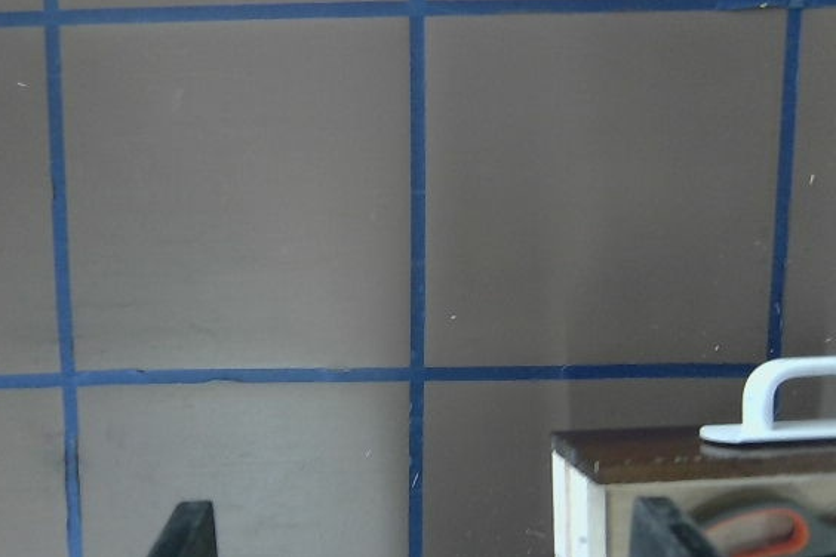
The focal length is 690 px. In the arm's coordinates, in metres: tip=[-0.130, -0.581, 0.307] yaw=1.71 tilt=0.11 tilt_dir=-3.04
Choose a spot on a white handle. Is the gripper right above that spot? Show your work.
White handle: pixel (758, 428)
Where the gripper would land: (399, 353)
Gap right in the picture ≈ 0.157 m
Gap up in the picture ≈ -0.017 m
Picture right, in the arm's axes = (cos(yaw), sin(yaw)) = (cos(1.71), sin(1.71)) = (-0.139, 0.990)
Picture up, in the arm's axes = (-sin(yaw), cos(yaw)) = (-0.990, -0.139)
Move = gap right × picture right + gap up × picture up = 0.157 × (-0.139, 0.990) + (-0.017) × (-0.990, -0.139) = (-0.005, 0.158) m
New position = tip + move = (-0.130, -0.581) + (-0.005, 0.158) = (-0.135, -0.423) m
Length of the move = √((-0.005)² + 0.158²) = 0.158 m
Lined up (within 0.02 m)? 0.158 ≥ 0.02, so no
